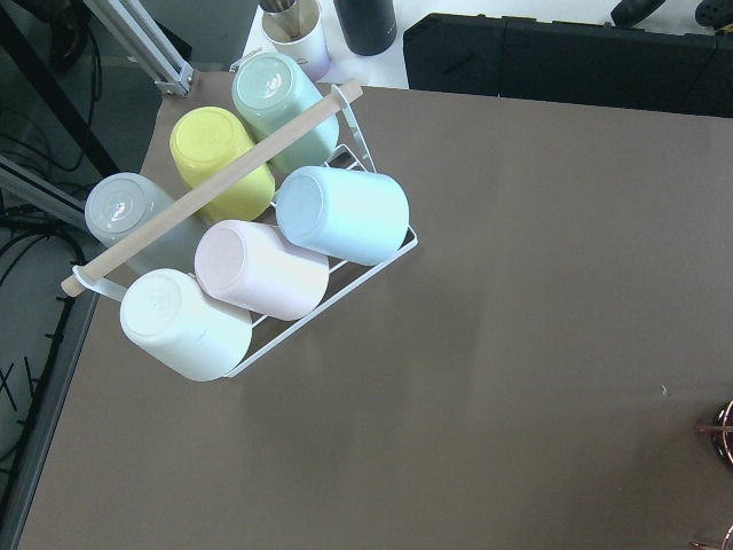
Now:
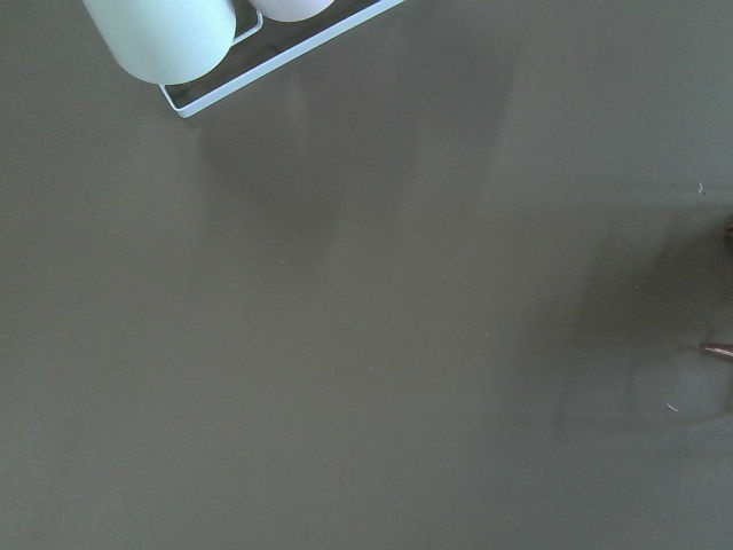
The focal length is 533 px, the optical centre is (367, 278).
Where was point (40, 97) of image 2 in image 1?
[132, 373]
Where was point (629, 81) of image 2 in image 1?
[581, 303]
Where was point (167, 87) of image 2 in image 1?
hidden
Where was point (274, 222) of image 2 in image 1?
[300, 455]
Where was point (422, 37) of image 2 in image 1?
[403, 291]
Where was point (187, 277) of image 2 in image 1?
[236, 507]
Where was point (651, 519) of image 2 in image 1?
out of view
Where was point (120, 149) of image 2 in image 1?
[186, 406]
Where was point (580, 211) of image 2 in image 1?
[554, 422]
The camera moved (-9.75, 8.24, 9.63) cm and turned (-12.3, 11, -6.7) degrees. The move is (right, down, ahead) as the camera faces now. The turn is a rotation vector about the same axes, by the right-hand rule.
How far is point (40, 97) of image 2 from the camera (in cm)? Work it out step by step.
In image 1: (132, 373)
Lens distortion: small
With the camera's turn undone = (132, 373) rotated by (12.3, -11, 6.7) degrees = (-4, 224)
Shift in y = 224 - 97 = 127 px
Pixels from centre = 224 - 278 = -54 px
Depth = (focal length * move down - pixels from centre * move ahead) / shift = (533 * 8.24 - (-54) * 9.63) / 127 = (4391.92 - (-520.02)) / 127 = 4911.94 / 127 = 38.7 cm
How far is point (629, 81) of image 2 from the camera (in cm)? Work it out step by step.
In image 1: (581, 303)
Lens distortion: small
With the camera's turn undone = (581, 303) rotated by (12.3, -11, 6.7) degrees = (473, 207)
Shift in x = 473 - 629 = -156 px
Pixels from centre = 473 - 367 = 106 px
Depth = (focal length * move right - pixels from centre * move ahead) / shift = (533 * (-9.75) - 106 * 9.63) / (-156) = (-5196.75 - 1020.78) / (-156) = -6217.53 / (-156) = 39.9 cm
